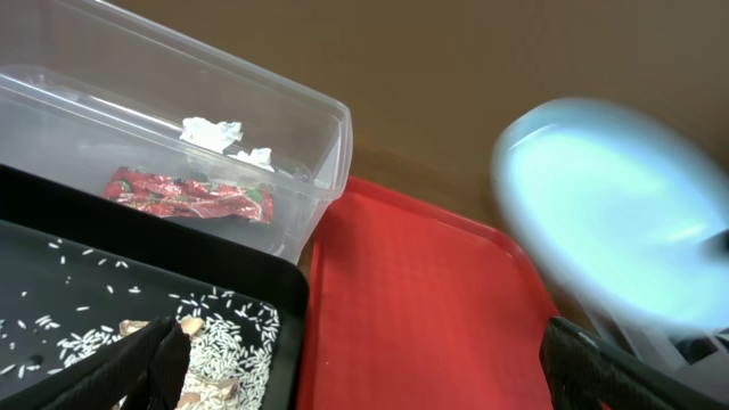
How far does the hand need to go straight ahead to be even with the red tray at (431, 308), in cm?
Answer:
21.1cm
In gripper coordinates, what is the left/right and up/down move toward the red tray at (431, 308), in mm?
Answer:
65mm to the right, 177mm down
